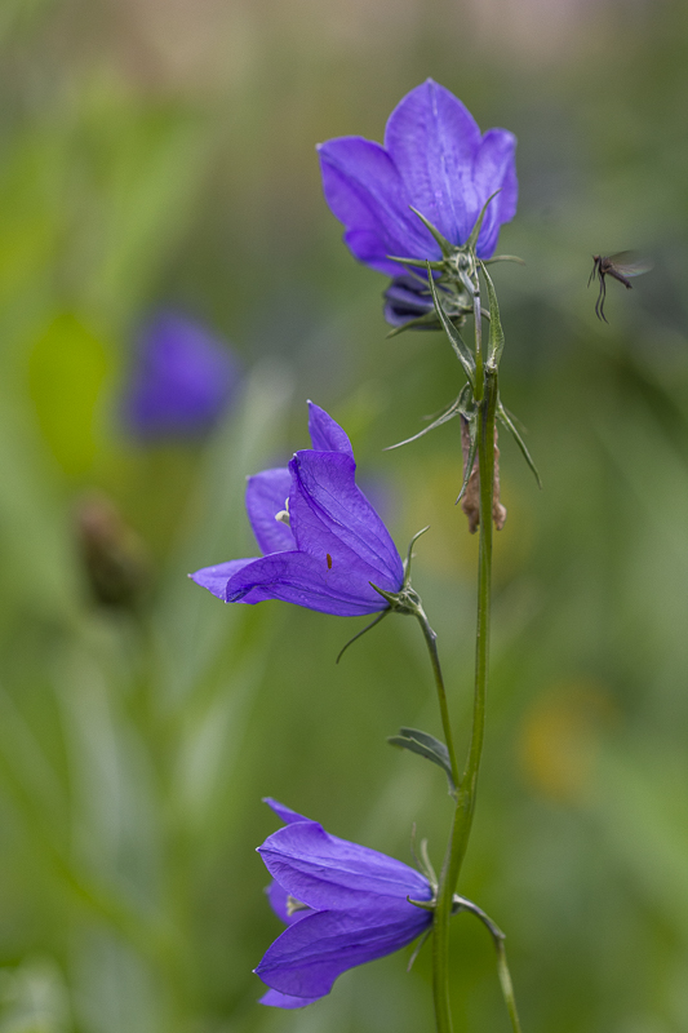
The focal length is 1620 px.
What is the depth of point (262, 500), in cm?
18.5
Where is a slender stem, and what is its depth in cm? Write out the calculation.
Pixel: (440, 691)
Opposite edges: (421, 608), (457, 785)
Size in the image = sqrt((457 - 421)^2 + (785 - 608)^2) = 181 px
Physical size: about 1.8 cm
Depth = focal length * physical size / size in the image = 1620 * 1.8 / 181 = 16.1 cm
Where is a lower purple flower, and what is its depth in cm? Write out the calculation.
Pixel: (311, 533)
Opposite edges: (296, 603), (337, 425)
Size in the image = sqrt((337 - 296)^2 + (603 - 425)^2) = 183 px
Physical size: about 1.9 cm
Depth = focal length * physical size / size in the image = 1620 * 1.9 / 183 = 16.8 cm
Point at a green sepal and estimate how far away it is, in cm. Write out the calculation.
Pixel: (455, 336)
Opposite edges: (427, 274), (474, 386)
Size in the image = sqrt((474 - 427)^2 + (386 - 274)^2) = 121 px
Physical size: about 1.2 cm
Depth = focal length * physical size / size in the image = 1620 * 1.2 / 121 = 16.1 cm
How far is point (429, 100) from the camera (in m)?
0.18
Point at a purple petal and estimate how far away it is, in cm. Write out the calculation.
Pixel: (334, 948)
Opposite edges: (258, 975), (429, 913)
Size in the image = sqrt((429 - 258)^2 + (975 - 913)^2) = 182 px
Physical size: about 1.9 cm
Depth = focal length * physical size / size in the image = 1620 * 1.9 / 182 = 16.9 cm
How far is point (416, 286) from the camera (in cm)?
19.0
